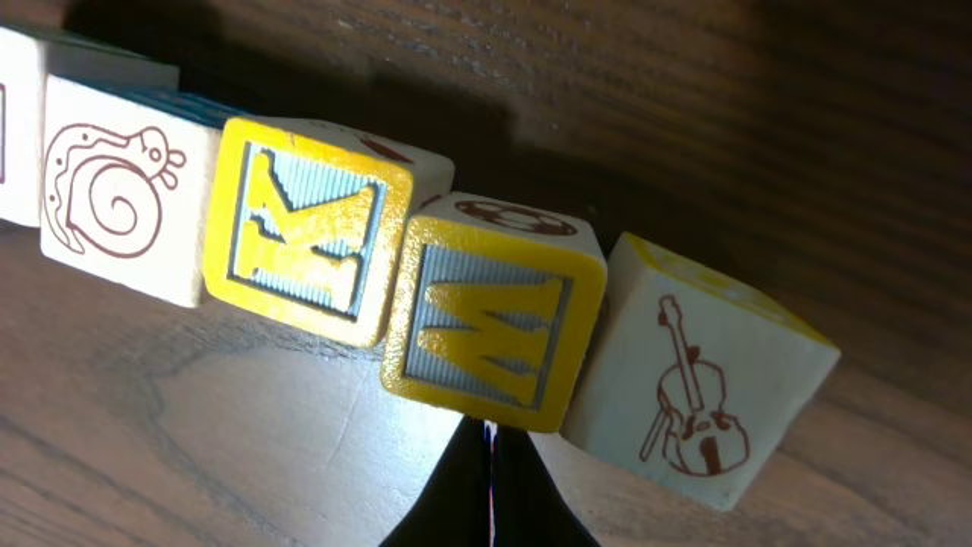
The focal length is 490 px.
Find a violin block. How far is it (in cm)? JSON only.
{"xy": [706, 379], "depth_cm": 7.0}
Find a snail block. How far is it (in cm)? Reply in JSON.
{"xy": [113, 192], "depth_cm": 7.7}
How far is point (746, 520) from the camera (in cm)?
10.8
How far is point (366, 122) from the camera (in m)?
0.098
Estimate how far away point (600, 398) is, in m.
0.073
